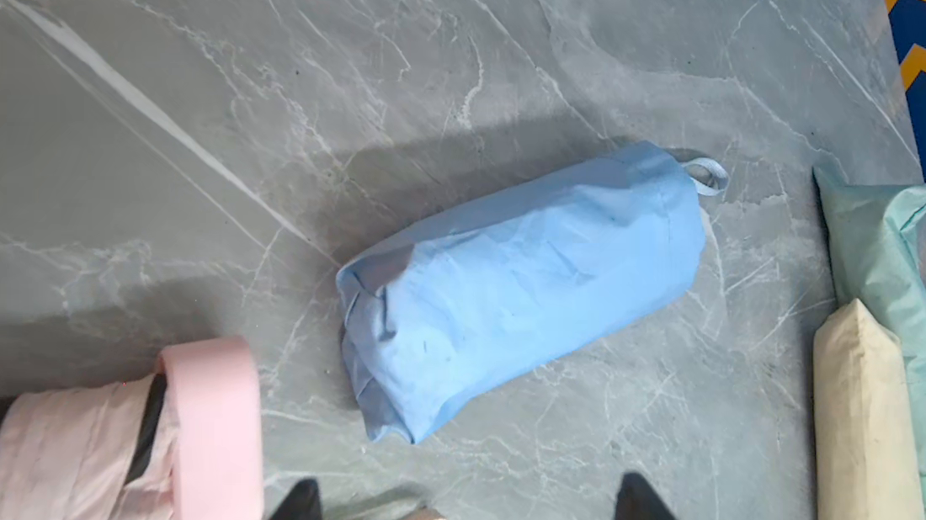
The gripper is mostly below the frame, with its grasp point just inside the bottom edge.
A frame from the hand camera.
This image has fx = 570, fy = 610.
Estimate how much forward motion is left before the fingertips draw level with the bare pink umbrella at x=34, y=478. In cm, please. 2.5cm
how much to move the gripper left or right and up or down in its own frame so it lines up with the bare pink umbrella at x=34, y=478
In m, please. 0.100m to the left, then 0.025m down
